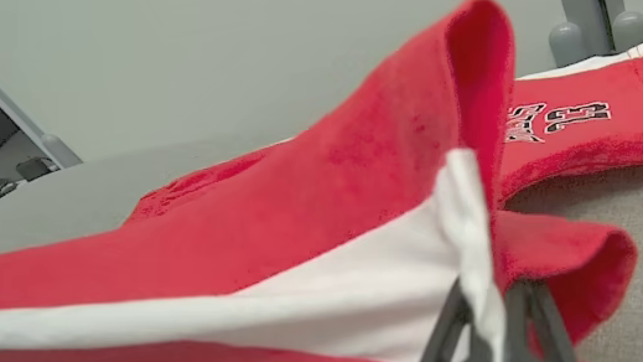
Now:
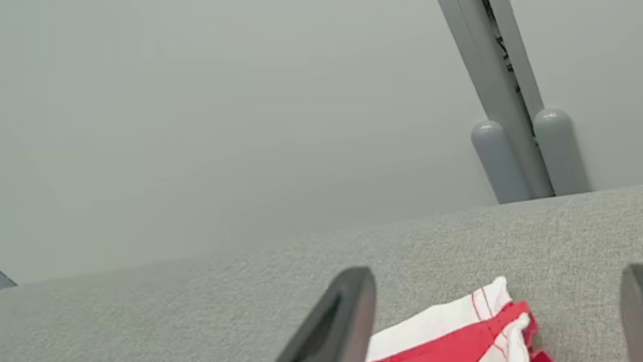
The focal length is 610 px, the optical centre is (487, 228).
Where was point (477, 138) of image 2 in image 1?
[554, 40]
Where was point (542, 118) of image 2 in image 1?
[621, 20]
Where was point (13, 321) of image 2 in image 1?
[131, 170]
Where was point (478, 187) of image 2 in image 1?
hidden
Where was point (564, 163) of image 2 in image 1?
hidden
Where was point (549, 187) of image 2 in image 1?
hidden
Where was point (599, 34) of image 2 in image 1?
out of view
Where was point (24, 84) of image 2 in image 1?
out of view
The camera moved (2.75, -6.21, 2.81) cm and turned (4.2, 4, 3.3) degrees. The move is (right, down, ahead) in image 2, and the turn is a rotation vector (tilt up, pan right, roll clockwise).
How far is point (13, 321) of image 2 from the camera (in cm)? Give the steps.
Same point in image 1: (131, 170)
Lens distortion: too large to triangulate
Estimated depth: about 44.1 cm
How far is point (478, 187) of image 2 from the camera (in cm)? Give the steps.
Same point in image 1: hidden, so can't triangulate
Estimated depth: about 74.3 cm
